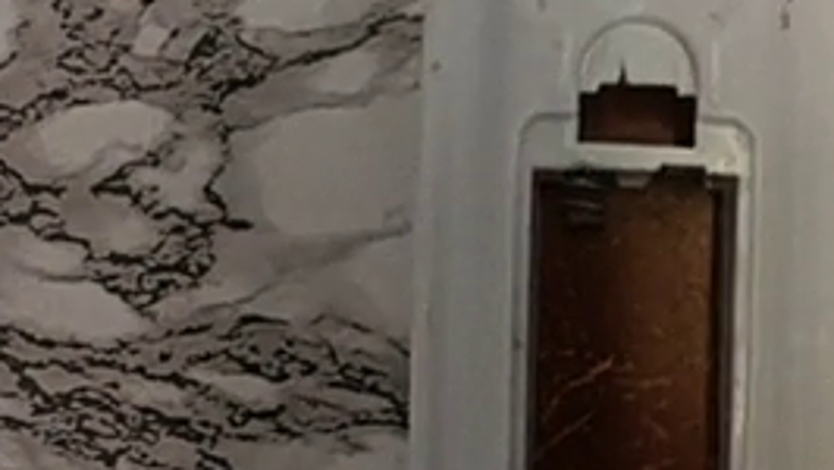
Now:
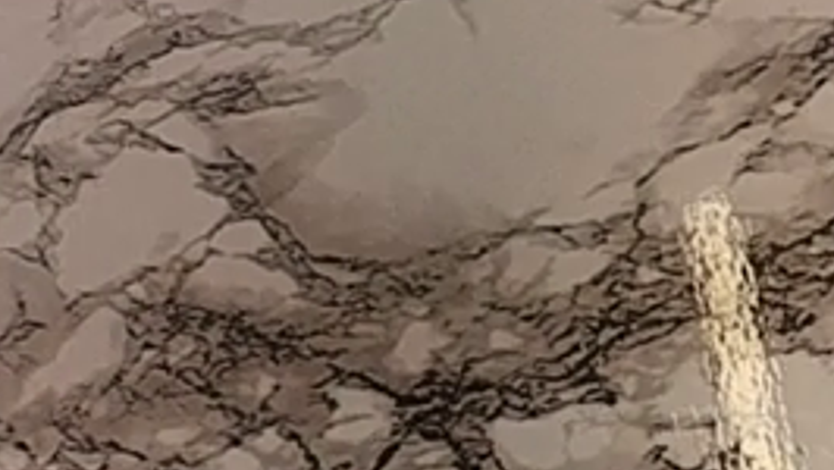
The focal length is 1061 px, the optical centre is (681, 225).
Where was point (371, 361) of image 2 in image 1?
out of view
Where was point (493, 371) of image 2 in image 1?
out of view
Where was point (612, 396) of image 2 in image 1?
out of view
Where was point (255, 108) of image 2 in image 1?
out of view
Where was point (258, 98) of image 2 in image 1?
out of view
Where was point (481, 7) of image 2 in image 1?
out of view
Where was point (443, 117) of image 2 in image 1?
out of view
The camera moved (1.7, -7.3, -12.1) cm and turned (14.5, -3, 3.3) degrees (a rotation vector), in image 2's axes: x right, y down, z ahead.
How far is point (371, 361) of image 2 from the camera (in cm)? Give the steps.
In image 1: out of view, so can't triangulate
Depth ~ 27.0 cm
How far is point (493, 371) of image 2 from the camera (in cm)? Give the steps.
In image 1: out of view, so can't triangulate
Depth ~ 26.9 cm
